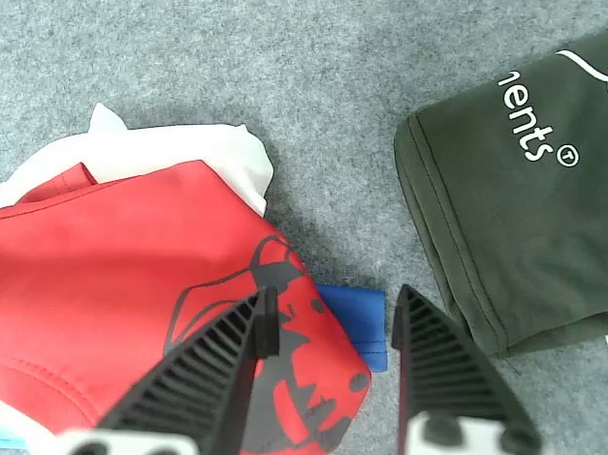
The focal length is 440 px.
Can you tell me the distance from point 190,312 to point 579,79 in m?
0.242

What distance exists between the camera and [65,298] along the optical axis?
188mm

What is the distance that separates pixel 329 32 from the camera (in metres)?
0.280

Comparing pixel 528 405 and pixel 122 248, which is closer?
pixel 122 248

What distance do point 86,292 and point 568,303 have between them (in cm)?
24.9

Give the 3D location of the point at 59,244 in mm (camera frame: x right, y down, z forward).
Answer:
(-112, 8, 201)

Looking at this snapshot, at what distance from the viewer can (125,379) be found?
18.8 centimetres

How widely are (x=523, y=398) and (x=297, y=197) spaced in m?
0.184

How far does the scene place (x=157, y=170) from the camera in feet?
0.731

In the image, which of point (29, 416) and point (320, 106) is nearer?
point (29, 416)

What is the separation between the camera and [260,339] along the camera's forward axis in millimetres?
120

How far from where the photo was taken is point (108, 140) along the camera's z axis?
0.236 m

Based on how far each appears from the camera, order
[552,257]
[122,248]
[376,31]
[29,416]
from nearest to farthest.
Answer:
[29,416]
[122,248]
[552,257]
[376,31]

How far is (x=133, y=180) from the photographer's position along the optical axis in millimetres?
215

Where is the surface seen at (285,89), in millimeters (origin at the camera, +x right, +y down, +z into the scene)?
(-12, -90, 285)

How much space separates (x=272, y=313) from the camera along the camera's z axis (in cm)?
12.3

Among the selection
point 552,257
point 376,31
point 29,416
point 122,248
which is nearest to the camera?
point 29,416

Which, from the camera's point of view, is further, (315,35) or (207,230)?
(315,35)

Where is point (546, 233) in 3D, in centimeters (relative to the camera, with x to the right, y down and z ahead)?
(13.8, 0.4, 25.0)

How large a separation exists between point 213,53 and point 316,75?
0.233 ft

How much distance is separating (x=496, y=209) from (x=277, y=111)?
14.7cm

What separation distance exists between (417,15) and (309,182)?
12.3 cm

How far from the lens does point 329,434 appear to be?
0.687 ft
